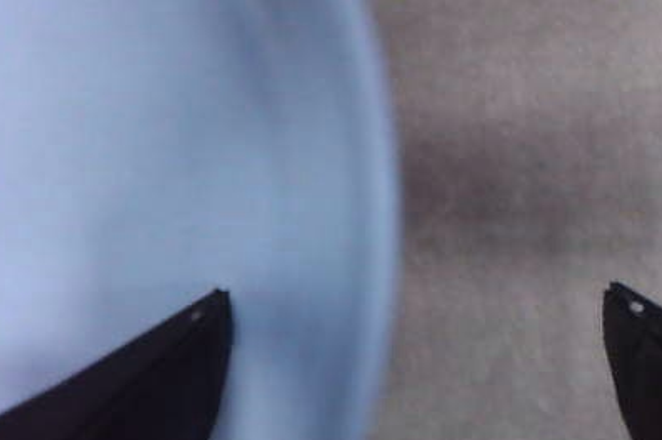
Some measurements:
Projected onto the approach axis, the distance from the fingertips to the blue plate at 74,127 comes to 4.1 centimetres.
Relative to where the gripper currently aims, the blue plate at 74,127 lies 7.4 centimetres to the left and 2.1 centimetres up.
